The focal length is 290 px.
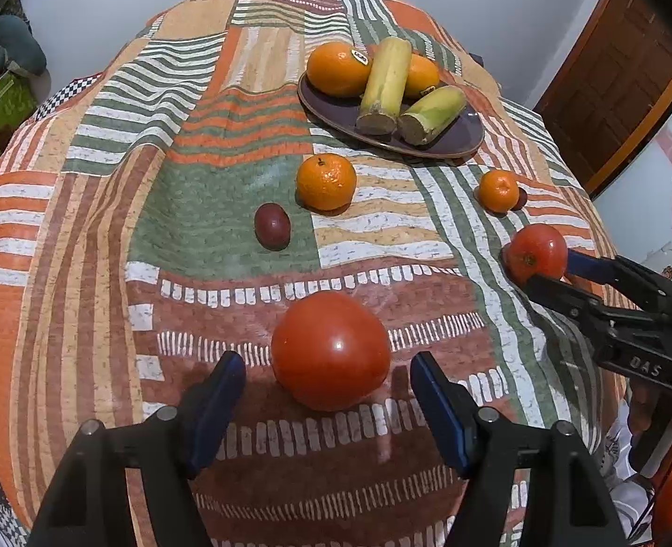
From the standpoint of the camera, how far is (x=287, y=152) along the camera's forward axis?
8.01 inches

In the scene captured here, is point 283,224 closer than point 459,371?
No

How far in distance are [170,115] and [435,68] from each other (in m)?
0.27

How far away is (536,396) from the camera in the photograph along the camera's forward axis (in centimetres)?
12.2

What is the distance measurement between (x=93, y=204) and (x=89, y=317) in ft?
0.34

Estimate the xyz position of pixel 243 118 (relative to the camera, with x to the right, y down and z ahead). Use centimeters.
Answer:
(-8.3, -14.1, 22.5)

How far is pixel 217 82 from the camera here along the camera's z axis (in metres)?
0.25

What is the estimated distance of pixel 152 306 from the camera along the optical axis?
0.12m

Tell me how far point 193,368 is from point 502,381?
157mm

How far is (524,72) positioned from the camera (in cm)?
132.7

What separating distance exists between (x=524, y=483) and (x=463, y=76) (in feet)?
1.94

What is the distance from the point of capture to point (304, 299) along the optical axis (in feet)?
0.37

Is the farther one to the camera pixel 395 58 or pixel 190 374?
pixel 395 58

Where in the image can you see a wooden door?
[617,86]

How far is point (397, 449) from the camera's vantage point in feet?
0.37

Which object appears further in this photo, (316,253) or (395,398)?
(316,253)

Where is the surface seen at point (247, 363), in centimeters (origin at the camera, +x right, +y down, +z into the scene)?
(-4.1, 4.2, 12.5)

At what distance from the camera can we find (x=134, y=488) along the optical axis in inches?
3.36
